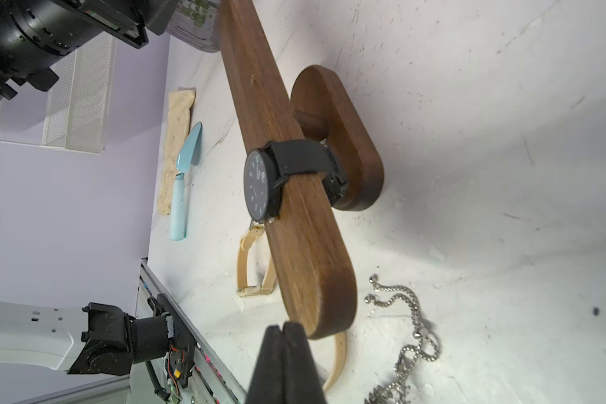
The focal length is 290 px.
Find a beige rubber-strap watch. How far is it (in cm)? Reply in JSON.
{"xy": [247, 290], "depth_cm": 28.5}
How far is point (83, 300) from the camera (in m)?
0.714
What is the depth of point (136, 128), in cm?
75.7
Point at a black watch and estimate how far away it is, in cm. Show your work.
Location: (276, 161)
Opposite edges: (243, 187), (338, 164)
Apparent size = √((338 - 243)² + (187 - 164)²) = 98 px
Physical size ≈ 5.8 cm
Depth = focal length · physical size / apparent size = 290 · 5.8 / 98 = 17.2 cm
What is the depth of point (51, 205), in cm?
66.7
